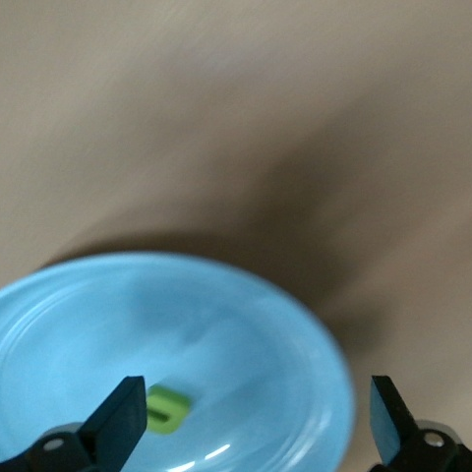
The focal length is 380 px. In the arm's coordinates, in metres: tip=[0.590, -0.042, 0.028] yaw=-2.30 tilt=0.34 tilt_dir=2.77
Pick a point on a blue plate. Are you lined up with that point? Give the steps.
Blue plate: pixel (290, 334)
Spot straight below the gripper: (255, 345)
Offset right in the image ≈ 0.017 m
Offset up in the image ≈ 0.008 m
Image right, in the arm's axes = (cos(yaw), sin(yaw)) = (cos(-2.30), sin(-2.30)) = (-0.666, -0.746)
Image up, in the arm's axes = (-sin(yaw), cos(yaw)) = (0.746, -0.666)
Move = offset right · image right + offset up · image up = 0.017 · (-0.666, -0.746) + 0.008 · (0.746, -0.666) = (-0.005, -0.018) m
Goal = tip + move = (0.590, -0.042) + (-0.005, -0.018) = (0.585, -0.060) m
Length of the move = √((-0.005)² + (-0.018)²) = 0.019 m
Lined up (within 0.02 m)? 0.019 < 0.02, so yes
